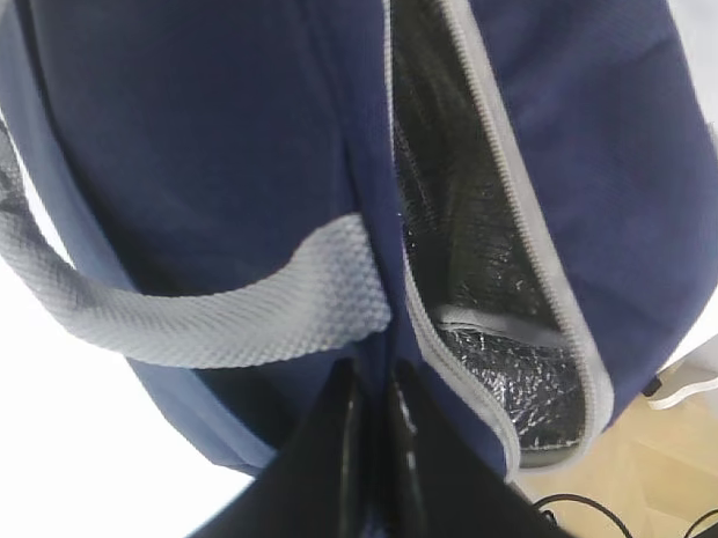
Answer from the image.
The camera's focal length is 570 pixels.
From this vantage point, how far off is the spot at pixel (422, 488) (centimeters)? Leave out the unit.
7.4
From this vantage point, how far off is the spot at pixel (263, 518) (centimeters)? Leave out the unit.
6.7
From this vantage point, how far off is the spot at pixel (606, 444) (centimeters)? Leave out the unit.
135.8
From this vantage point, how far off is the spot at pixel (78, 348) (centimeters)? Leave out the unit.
28.1
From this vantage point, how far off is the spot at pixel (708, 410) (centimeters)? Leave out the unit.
146.5
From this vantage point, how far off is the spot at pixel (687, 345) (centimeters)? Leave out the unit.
42.1
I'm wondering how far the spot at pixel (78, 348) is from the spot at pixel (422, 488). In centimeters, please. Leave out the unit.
25.2
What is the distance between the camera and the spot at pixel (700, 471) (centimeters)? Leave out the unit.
145.6
